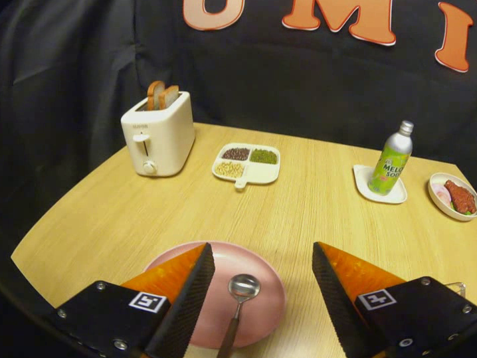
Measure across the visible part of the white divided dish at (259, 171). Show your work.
Actual size: about 17.1 cm
Opposite edges: (213, 163), (279, 170)
Size in pixels = sqrt((279 - 213)^2 + (170 - 163)^2) = 66 px
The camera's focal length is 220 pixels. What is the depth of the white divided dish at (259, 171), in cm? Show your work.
Distance from the camera = focal length * actual size / size in pixels = 220 * 17.1 / 66 = 57.0 cm
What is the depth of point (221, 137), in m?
0.714
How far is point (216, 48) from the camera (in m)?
0.702
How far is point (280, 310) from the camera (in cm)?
22.0
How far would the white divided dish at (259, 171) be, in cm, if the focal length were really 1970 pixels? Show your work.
Distance from the camera = focal length * actual size / size in pixels = 1970 * 17.1 / 66 = 510.4 cm
